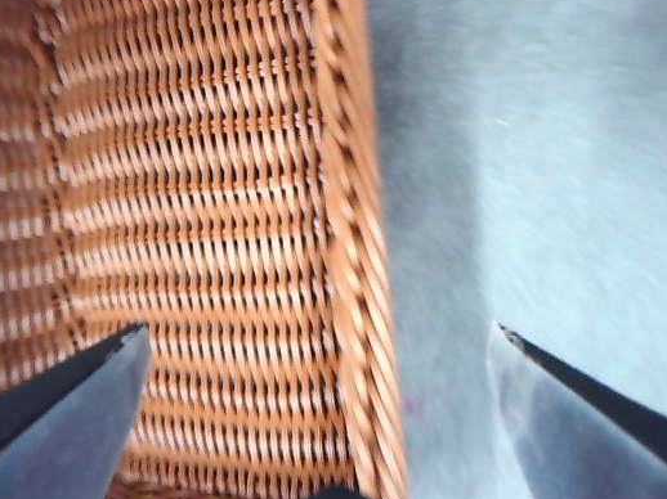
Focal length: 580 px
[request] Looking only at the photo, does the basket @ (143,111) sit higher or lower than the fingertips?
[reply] higher
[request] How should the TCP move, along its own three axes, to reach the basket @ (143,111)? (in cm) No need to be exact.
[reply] 8 cm to the left, 3 cm up and 13 cm forward
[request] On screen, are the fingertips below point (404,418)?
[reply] no
